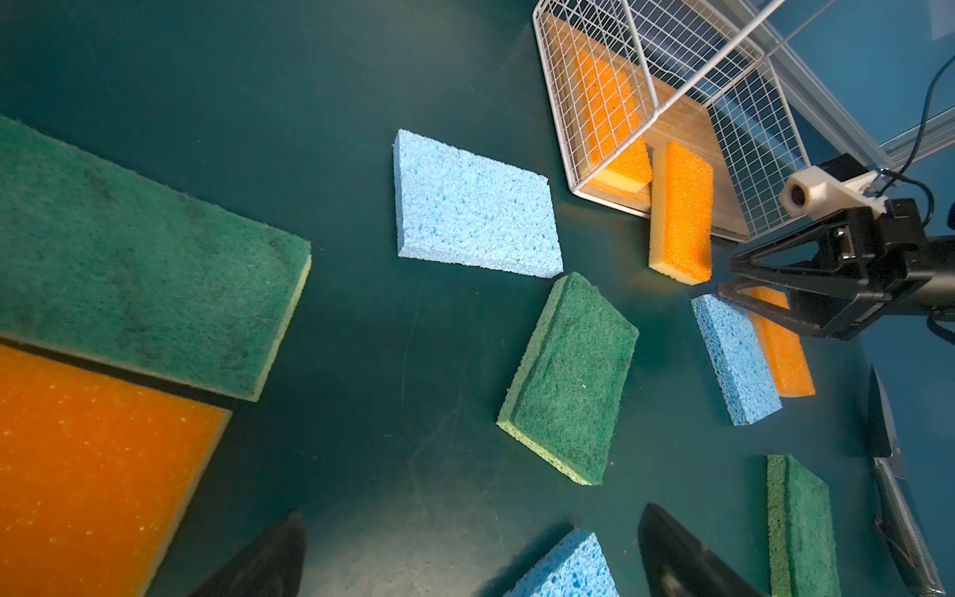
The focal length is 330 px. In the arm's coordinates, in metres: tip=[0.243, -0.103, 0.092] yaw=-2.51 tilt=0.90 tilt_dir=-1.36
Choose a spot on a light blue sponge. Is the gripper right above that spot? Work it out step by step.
Light blue sponge: pixel (572, 570)
Spot straight below the gripper: (395, 477)
Gap right in the image: about 0.095 m
Gap up in the image: about -0.046 m
Image right, in the arm's axes = (cos(yaw), sin(yaw)) = (cos(-2.51), sin(-2.51)) = (-0.807, -0.590)
Image up, in the arm's axes = (-sin(yaw), cos(yaw)) = (0.590, -0.807)
Move = gap right * image right + gap up * image up = 0.095 * (-0.807, -0.590) + (-0.046) * (0.590, -0.807) = (-0.104, -0.019) m
Goal = tip + move = (0.243, -0.103) + (-0.104, -0.019) = (0.139, -0.122) m
Length of the move = sqrt((-0.104)^2 + (-0.019)^2) = 0.106 m
Lined up (within 0.02 m)? 0.106 >= 0.02, so no
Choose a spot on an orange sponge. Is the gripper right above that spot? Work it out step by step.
Orange sponge: pixel (107, 446)
Spot straight below the gripper: (395, 477)
Gap right in the image: about -0.103 m
Gap up in the image: about 0.016 m
Image right, in the arm's axes = (cos(yaw), sin(yaw)) = (cos(-2.51), sin(-2.51)) = (-0.807, -0.590)
Image up, in the arm's axes = (-sin(yaw), cos(yaw)) = (0.590, -0.807)
Move = gap right * image right + gap up * image up = -0.103 * (-0.807, -0.590) + 0.016 * (0.590, -0.807) = (0.093, 0.048) m
Goal = tip + move = (0.243, -0.103) + (0.093, 0.048) = (0.336, -0.055) m
Length of the move = sqrt(0.093^2 + 0.048^2) = 0.105 m
Lined up (within 0.02 m)? 0.105 >= 0.02, so no
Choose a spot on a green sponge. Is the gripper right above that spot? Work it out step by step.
Green sponge: pixel (558, 411)
Spot straight below the gripper: (395, 477)
Gap right in the image: about 0.088 m
Gap up in the image: about 0.030 m
Image right, in the arm's axes = (cos(yaw), sin(yaw)) = (cos(-2.51), sin(-2.51)) = (-0.807, -0.590)
Image up, in the arm's axes = (-sin(yaw), cos(yaw)) = (0.590, -0.807)
Move = gap right * image right + gap up * image up = 0.088 * (-0.807, -0.590) + 0.030 * (0.590, -0.807) = (-0.053, -0.076) m
Goal = tip + move = (0.243, -0.103) + (-0.053, -0.076) = (0.190, -0.179) m
Length of the move = sqrt((-0.053)^2 + (-0.076)^2) = 0.093 m
Lined up (within 0.02 m)? 0.093 >= 0.02, so no
